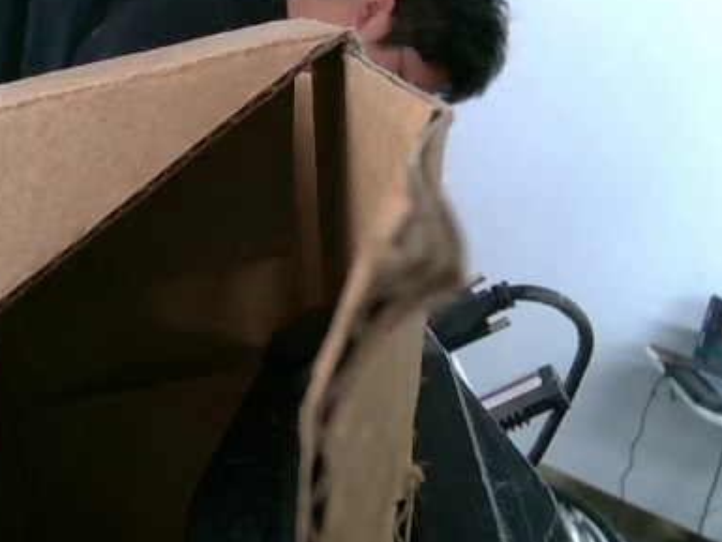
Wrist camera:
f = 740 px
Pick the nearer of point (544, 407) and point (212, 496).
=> Point (212, 496).
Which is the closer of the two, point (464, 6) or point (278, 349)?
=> Point (278, 349).
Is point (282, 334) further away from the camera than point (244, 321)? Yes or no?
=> No.
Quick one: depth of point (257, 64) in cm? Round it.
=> 6 cm.
